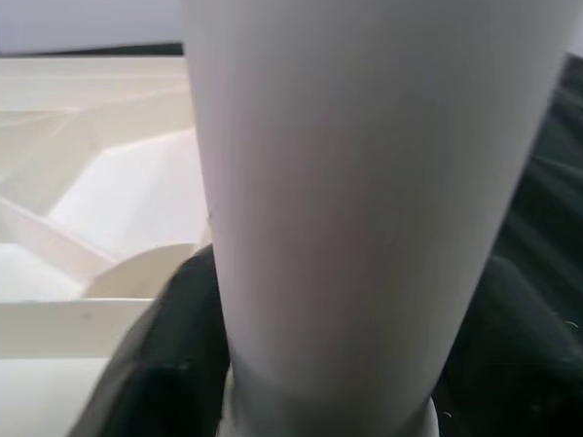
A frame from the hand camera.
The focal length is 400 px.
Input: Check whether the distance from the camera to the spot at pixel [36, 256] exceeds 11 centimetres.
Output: yes
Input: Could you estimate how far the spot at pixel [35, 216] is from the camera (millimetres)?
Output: 214 millimetres
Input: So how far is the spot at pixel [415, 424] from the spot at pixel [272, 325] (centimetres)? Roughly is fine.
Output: 3 centimetres
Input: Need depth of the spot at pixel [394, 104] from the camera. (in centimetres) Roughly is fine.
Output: 5 centimetres
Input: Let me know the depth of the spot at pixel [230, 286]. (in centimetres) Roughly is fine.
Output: 6 centimetres
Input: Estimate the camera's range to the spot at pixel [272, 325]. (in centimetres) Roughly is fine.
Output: 6 centimetres
